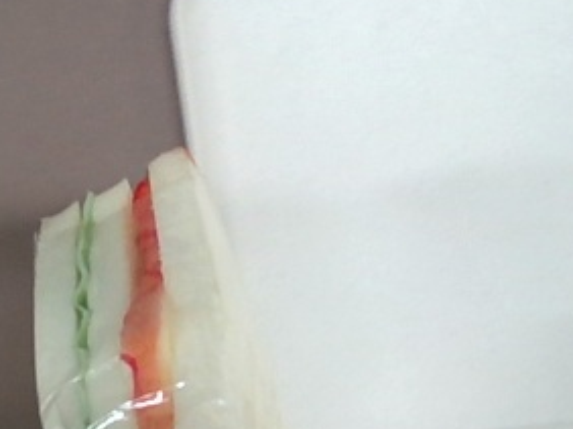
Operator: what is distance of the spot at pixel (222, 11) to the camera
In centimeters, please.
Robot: 36.5
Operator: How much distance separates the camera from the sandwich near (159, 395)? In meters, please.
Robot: 0.163
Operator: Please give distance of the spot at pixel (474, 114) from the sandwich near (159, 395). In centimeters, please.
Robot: 25.7
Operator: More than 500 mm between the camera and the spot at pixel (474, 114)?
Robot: Nope
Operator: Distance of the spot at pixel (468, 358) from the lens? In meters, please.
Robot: 0.393
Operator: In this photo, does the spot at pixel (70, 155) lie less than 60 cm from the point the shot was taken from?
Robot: Yep
